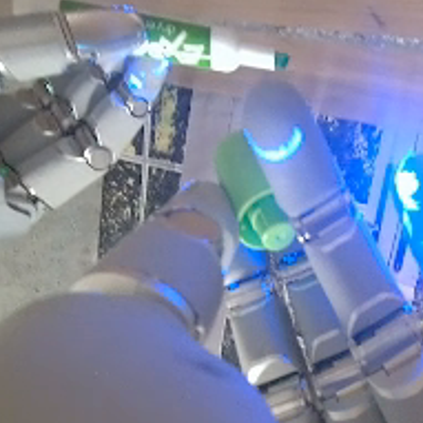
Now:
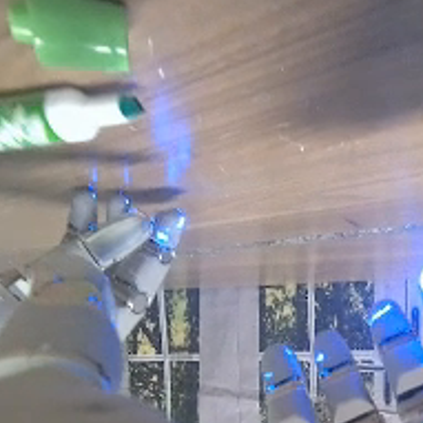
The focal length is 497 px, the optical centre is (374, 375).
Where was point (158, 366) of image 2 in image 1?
[136, 169]
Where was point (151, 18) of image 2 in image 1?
out of view
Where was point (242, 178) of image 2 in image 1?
out of view
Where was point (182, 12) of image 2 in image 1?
out of view
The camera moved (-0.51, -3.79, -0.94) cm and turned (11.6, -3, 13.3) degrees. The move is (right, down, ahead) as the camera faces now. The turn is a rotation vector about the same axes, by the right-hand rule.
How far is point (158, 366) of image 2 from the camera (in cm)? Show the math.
In image 1: (136, 169)
Lens distortion: small, but non-square pixels can throw off triangulation
Depth ≈ 97.6 cm
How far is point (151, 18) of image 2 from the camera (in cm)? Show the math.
In image 1: out of view, so can't triangulate
Depth ≈ 14.3 cm
